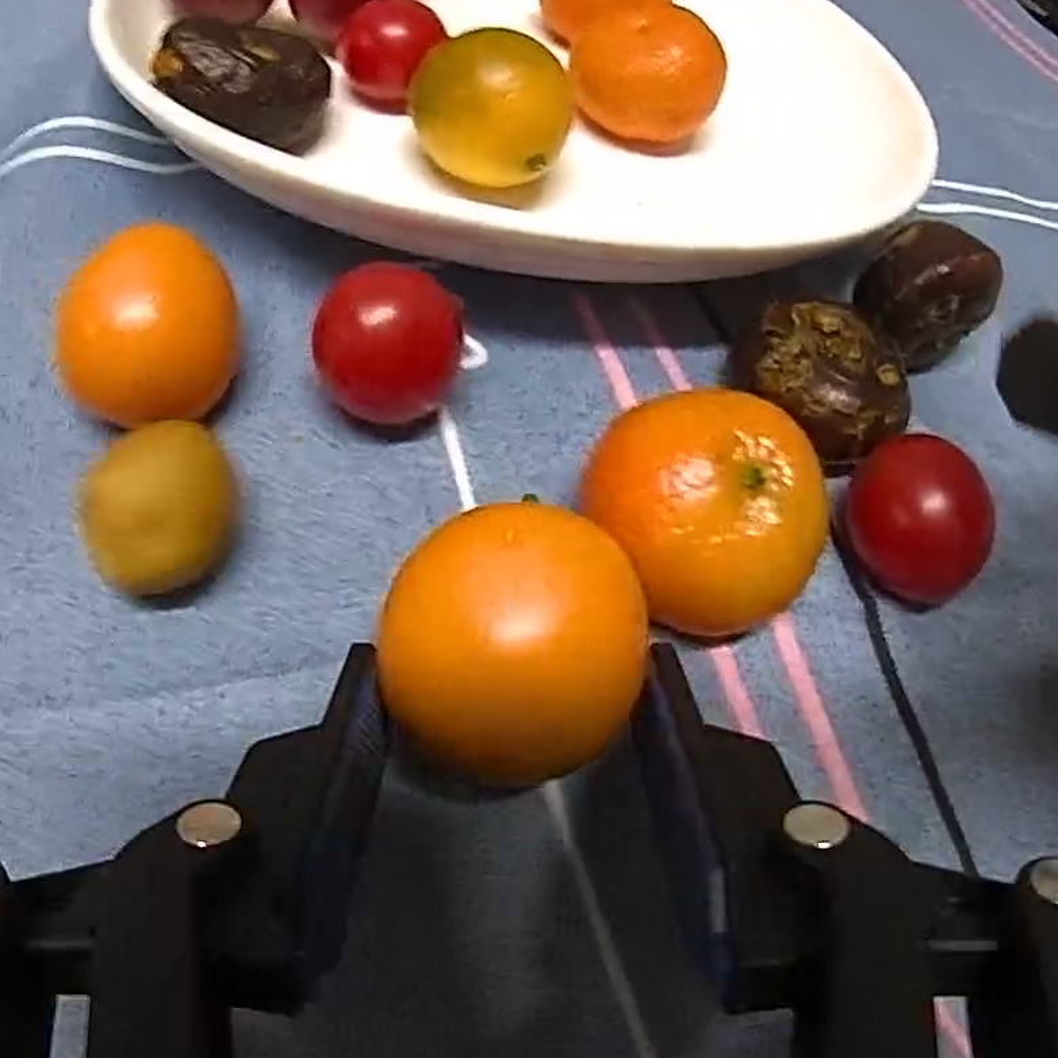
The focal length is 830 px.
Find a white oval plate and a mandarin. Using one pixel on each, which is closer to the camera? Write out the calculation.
White oval plate: at (807, 169), depth ≈ 23.1 cm
Mandarin: at (708, 509), depth ≈ 12.7 cm
Compare the depths: 12.7 < 23.1
Answer: mandarin
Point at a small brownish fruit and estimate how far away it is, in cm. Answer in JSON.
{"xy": [154, 506], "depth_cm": 12.0}
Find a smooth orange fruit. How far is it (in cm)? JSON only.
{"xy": [513, 641], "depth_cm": 10.1}
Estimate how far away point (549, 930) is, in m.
0.110
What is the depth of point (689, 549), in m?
0.126
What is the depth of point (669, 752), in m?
0.096
